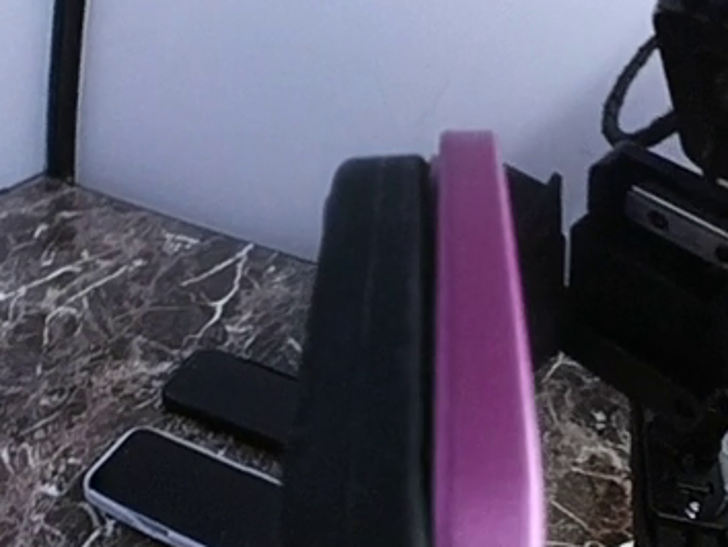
Is pixel column 634, row 264 more in the foreground than pixel column 219, row 165? True or false? true
How far from the camera would you say pixel column 330, row 142 is? approx. 76.5 cm
Let me know the depth of pixel column 428, row 362. approx. 5.9 cm
